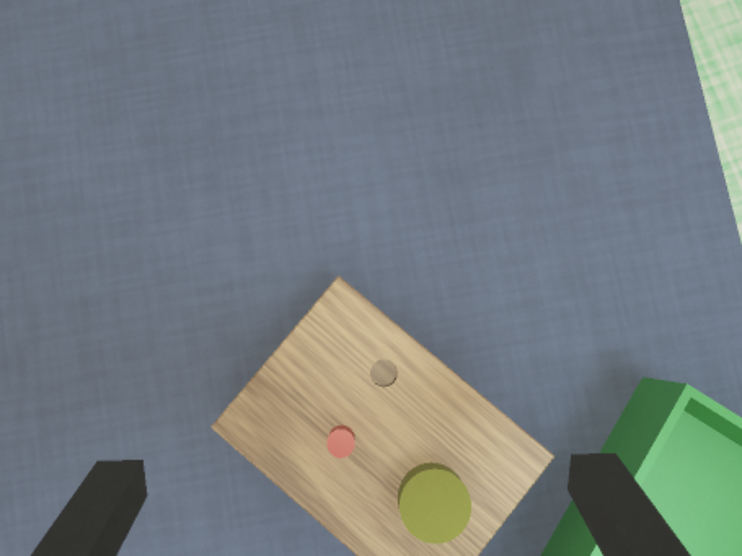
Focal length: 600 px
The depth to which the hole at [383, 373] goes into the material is 0.006 m.
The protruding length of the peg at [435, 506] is 0.009 m.
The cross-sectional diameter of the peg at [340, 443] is 0.008 m.
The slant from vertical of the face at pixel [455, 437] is 90 degrees.
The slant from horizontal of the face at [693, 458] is 0 degrees.
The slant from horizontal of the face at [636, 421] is 90 degrees.
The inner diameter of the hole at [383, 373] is 0.008 m.
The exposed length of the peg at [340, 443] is 0.008 m.
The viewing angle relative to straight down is 5 degrees.
